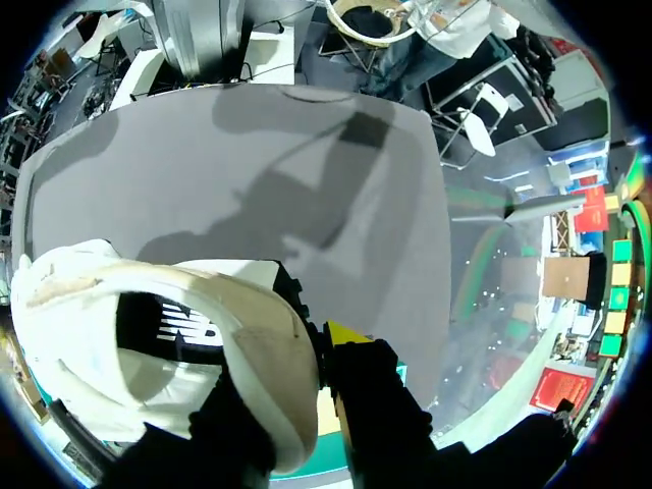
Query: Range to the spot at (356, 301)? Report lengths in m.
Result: 0.449 m
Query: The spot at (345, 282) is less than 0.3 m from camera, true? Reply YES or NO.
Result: NO
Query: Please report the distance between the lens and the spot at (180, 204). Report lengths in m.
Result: 0.359 m
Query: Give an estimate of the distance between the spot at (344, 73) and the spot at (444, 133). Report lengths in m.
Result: 1.049 m
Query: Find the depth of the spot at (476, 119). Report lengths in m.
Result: 1.178 m
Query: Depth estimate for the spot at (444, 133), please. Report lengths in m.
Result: 1.565 m
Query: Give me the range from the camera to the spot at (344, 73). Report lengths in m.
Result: 1.370 m
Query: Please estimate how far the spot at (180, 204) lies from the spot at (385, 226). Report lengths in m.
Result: 0.442 m
